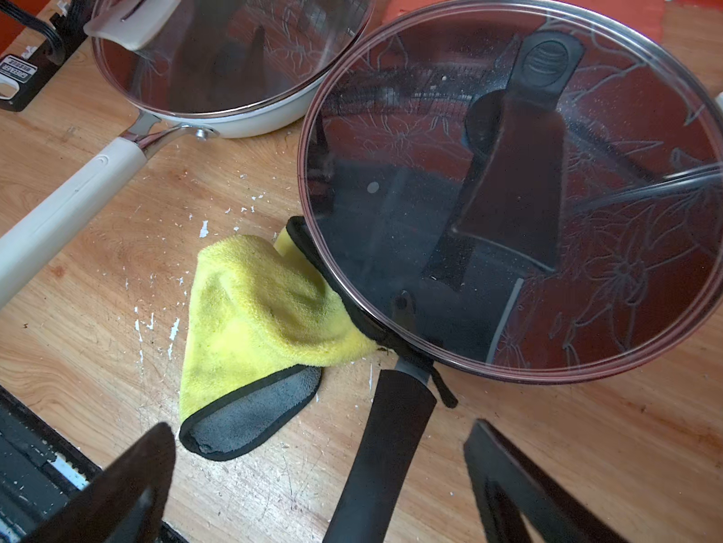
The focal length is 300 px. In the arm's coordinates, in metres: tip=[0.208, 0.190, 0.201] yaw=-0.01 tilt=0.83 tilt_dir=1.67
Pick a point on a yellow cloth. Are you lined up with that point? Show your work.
Yellow cloth: pixel (254, 301)
Going straight down, the gripper lands at: (348, 406)
Error right in the picture ≈ -0.063 m
Error up in the picture ≈ 0.068 m
Picture right, in the arm's axes = (cos(yaw), sin(yaw)) = (cos(-0.01), sin(-0.01)) = (1.000, -0.010)
Picture up, in the arm's axes = (-sin(yaw), cos(yaw)) = (0.010, 1.000)
Move = error right × picture right + error up × picture up = -0.063 × (1.000, -0.010) + 0.068 × (0.010, 1.000) = (-0.062, 0.069) m
Goal = tip + move = (0.208, 0.190) + (-0.062, 0.069) = (0.146, 0.259) m
Distance to move = √((-0.062)² + 0.069²) = 0.093 m
Lined up (within 0.02 m)? 0.093 ≥ 0.02, so no
